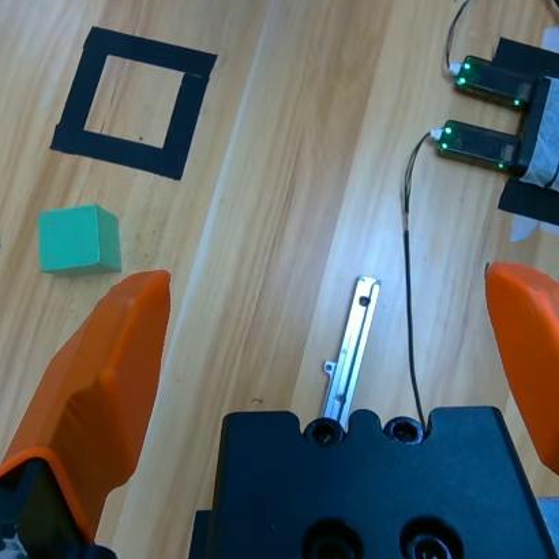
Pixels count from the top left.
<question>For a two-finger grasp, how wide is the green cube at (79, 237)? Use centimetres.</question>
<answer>5.0 cm</answer>
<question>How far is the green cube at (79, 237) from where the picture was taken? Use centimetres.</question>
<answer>34.6 cm</answer>
